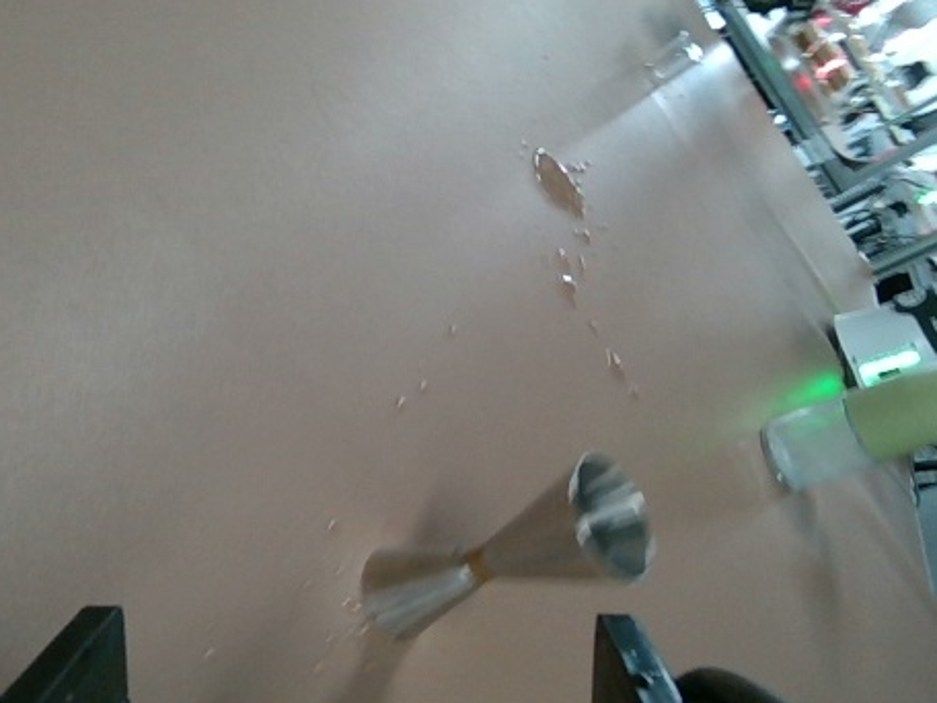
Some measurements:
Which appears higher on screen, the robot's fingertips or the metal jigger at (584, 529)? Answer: the metal jigger at (584, 529)
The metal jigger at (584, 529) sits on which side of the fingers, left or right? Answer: right
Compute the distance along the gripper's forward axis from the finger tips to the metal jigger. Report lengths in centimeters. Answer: 11.7 centimetres
